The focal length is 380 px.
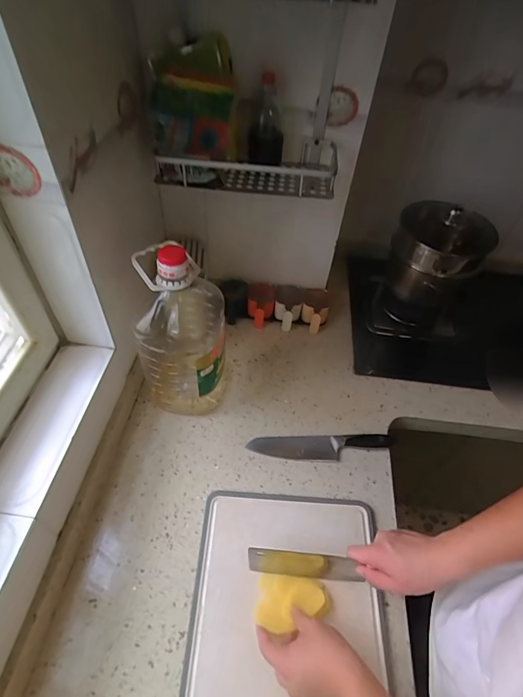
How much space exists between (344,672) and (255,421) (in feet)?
1.407

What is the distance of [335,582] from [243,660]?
0.544 ft

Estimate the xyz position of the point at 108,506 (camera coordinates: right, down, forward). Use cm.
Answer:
(-26.2, 27.1, 65.7)

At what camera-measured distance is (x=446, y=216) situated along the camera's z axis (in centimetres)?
82.5

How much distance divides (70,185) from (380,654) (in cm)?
76.3

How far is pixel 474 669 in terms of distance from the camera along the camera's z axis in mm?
439

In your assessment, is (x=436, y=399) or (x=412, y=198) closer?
(x=436, y=399)

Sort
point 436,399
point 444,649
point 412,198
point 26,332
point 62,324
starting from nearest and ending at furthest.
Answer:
point 444,649 < point 26,332 < point 62,324 < point 436,399 < point 412,198

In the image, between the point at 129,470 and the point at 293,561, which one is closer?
the point at 293,561

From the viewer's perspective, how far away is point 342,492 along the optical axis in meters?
0.702

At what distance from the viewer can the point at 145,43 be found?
608 millimetres

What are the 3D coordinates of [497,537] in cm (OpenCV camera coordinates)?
(27.9, 22.4, 45.4)

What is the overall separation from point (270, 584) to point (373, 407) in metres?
0.402

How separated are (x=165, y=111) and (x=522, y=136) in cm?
86.7

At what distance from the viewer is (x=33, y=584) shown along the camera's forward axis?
1.744 feet

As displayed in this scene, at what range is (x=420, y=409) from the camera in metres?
0.818

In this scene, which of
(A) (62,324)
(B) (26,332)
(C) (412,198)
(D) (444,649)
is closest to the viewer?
(D) (444,649)

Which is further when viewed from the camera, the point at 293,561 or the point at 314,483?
the point at 314,483

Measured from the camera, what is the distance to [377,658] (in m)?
0.538

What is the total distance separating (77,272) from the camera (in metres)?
0.571

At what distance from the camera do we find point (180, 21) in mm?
574

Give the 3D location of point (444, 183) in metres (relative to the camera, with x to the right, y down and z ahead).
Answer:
(0.526, -0.474, 1.103)

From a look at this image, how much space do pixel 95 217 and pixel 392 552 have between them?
817 mm
